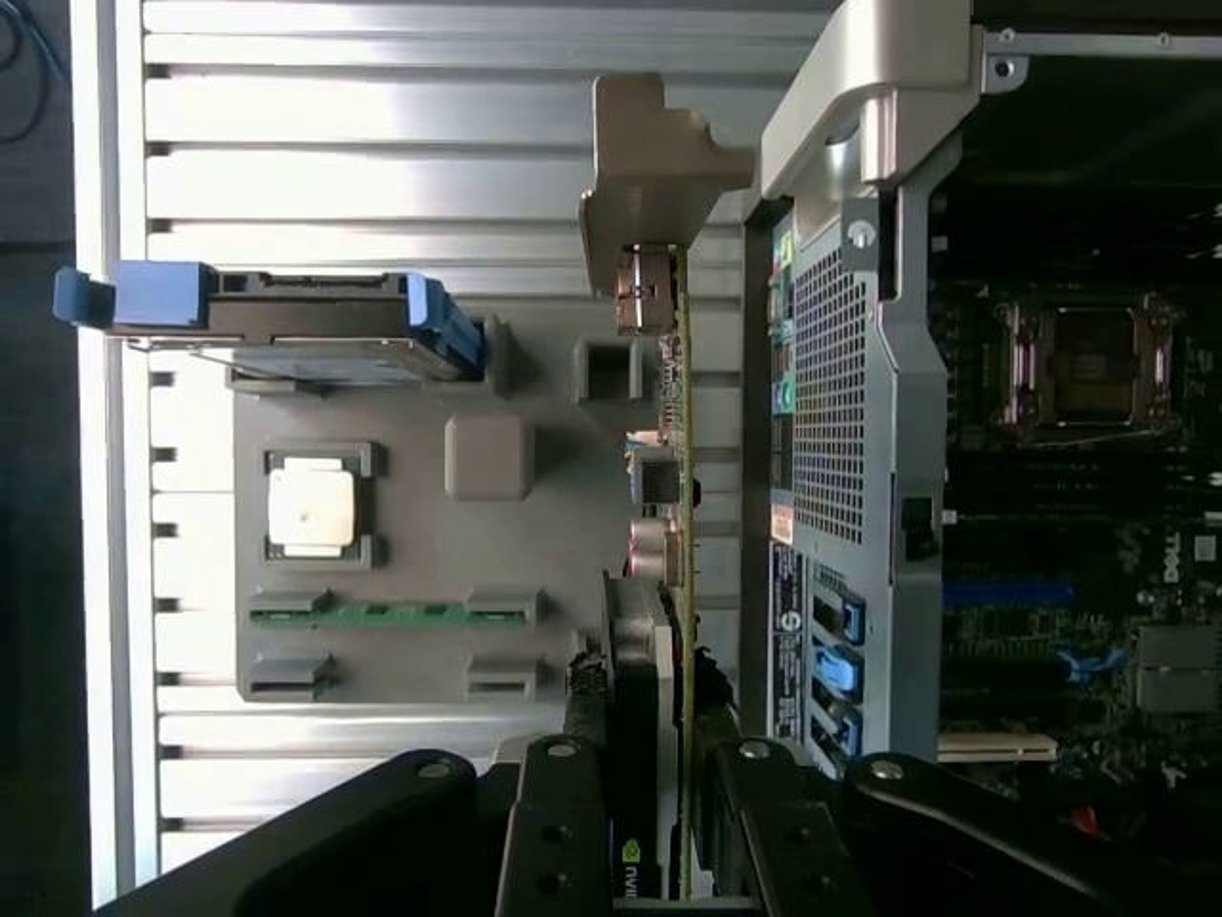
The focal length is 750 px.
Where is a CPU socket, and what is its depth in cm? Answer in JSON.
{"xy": [1089, 358], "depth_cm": 38.4}
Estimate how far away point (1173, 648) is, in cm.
39.0
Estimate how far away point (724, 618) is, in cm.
40.4
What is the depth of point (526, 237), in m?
0.396
